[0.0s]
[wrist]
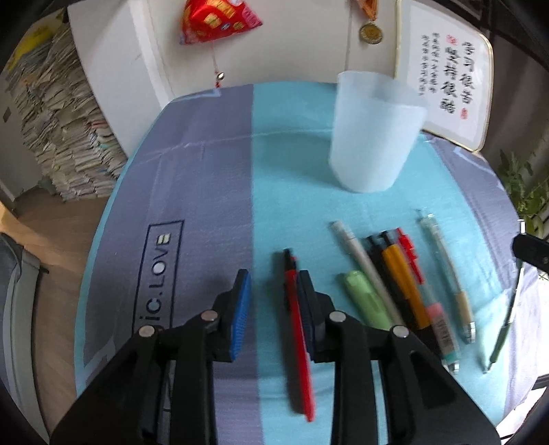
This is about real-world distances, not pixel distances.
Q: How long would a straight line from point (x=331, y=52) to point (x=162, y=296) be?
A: approx. 63.8 cm
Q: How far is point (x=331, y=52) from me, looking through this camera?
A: approx. 41.7 cm
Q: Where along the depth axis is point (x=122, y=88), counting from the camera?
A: approx. 39.5 cm
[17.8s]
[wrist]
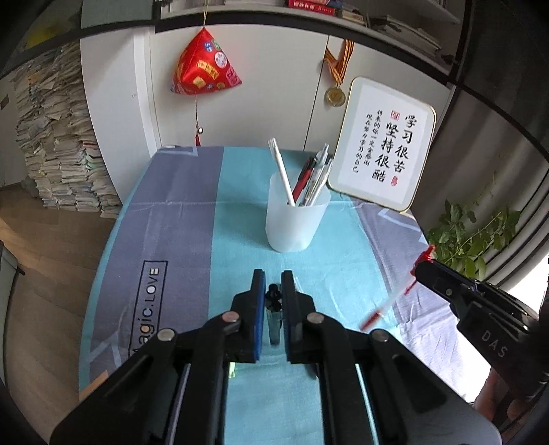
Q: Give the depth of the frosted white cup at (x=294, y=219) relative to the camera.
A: approx. 24.3 cm
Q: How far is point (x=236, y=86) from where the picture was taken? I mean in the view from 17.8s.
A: approx. 52.1 cm
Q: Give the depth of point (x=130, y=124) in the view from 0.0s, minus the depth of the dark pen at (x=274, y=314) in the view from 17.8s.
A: 39.3 cm
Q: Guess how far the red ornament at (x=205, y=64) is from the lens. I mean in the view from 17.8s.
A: approx. 36.8 cm
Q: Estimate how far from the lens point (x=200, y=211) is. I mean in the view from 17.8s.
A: approx. 32.9 cm
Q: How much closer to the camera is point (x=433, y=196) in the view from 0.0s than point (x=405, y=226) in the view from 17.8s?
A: 18.9 cm
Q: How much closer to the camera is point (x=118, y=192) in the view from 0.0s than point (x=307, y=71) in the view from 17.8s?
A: 29.4 cm
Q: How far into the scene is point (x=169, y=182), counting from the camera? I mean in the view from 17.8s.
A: approx. 36.5 cm
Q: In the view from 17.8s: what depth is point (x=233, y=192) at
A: approx. 36.7 cm
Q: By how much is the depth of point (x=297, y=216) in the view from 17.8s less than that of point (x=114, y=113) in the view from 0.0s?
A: 22.1 cm
